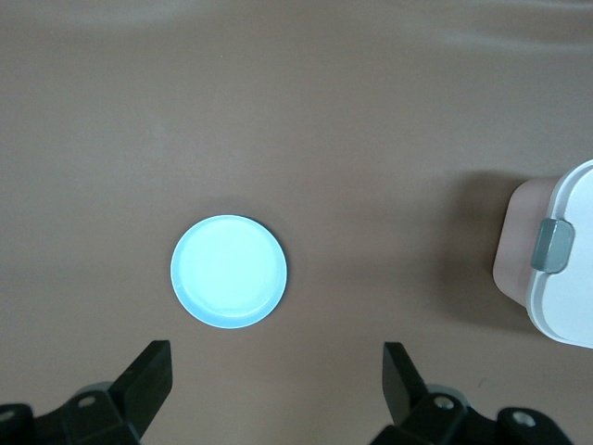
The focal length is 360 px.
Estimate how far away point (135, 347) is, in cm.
60.8
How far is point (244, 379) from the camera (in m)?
0.616
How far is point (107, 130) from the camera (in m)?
0.566
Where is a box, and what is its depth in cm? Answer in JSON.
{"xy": [565, 270], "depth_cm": 43.8}
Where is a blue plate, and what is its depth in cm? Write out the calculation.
Location: (229, 270)
Endpoints: (170, 272), (287, 272)
Apparent size = 287 − 170 = 117 px
Physical size ≈ 18.9 cm
Depth = focal length × physical size / apparent size = 360 × 18.9 / 117 = 58.2 cm
